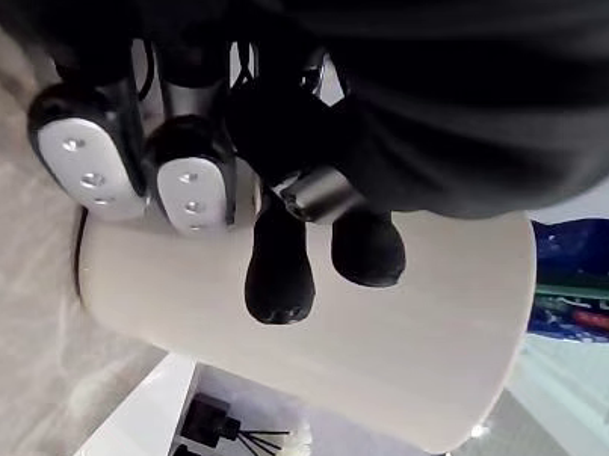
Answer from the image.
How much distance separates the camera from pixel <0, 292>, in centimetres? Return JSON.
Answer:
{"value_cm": 10.2}
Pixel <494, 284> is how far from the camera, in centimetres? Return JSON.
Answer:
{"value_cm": 13.6}
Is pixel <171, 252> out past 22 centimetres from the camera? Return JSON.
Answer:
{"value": false}
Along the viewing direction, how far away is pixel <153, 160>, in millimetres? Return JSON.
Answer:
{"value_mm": 96}
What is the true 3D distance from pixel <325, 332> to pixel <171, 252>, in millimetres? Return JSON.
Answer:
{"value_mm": 55}
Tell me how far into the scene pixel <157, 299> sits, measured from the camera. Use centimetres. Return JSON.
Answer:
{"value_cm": 14.5}
